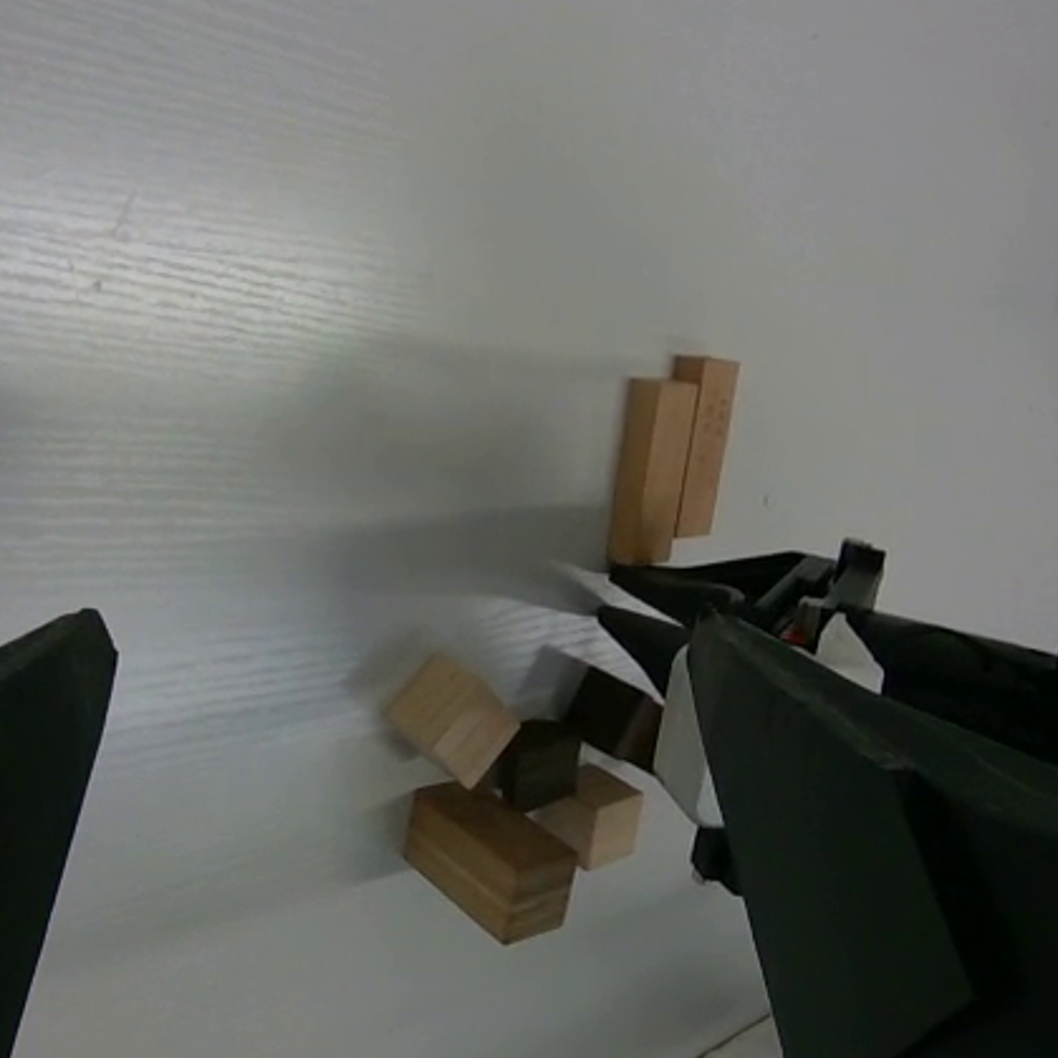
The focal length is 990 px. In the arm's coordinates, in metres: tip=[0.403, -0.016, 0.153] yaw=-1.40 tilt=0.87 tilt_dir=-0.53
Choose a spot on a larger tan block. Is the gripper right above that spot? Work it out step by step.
Larger tan block: at (448, 710)
Spot straight below the gripper: (73, 475)
Offset right in the picture ≈ 0.113 m
Offset up in the picture ≈ -0.096 m
Picture right, in the arm's axes = (cos(yaw), sin(yaw)) = (cos(-1.40), sin(-1.40)) = (0.170, -0.985)
Picture up, in the arm's axes = (-sin(yaw), cos(yaw)) = (0.985, 0.170)
Move = offset right × picture right + offset up × picture up = 0.113 × (0.170, -0.985) + (-0.096) × (0.985, 0.170) = (-0.075, -0.128) m
Goal = tip + move = (0.403, -0.016) + (-0.075, -0.128) = (0.328, -0.144) m
Distance to move = √((-0.075)² + (-0.128)²) = 0.148 m
Lined up (within 0.02 m)? 0.148 ≥ 0.02, so no
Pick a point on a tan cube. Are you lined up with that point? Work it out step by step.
Tan cube: at (594, 821)
Spot straight below the gripper: (73, 475)
Offset right in the picture ≈ 0.188 m
Offset up in the picture ≈ -0.166 m
Picture right, in the arm's axes = (cos(yaw), sin(yaw)) = (cos(-1.40), sin(-1.40)) = (0.170, -0.985)
Picture up, in the arm's axes = (-sin(yaw), cos(yaw)) = (0.985, 0.170)
Move = offset right × picture right + offset up × picture up = 0.188 × (0.170, -0.985) + (-0.166) × (0.985, 0.170) = (-0.132, -0.213) m
Goal = tip + move = (0.403, -0.016) + (-0.132, -0.213) = (0.271, -0.229) m
Distance to move = √((-0.132)² + (-0.213)²) = 0.251 m
Lined up (within 0.02 m)? 0.251 ≥ 0.02, so no
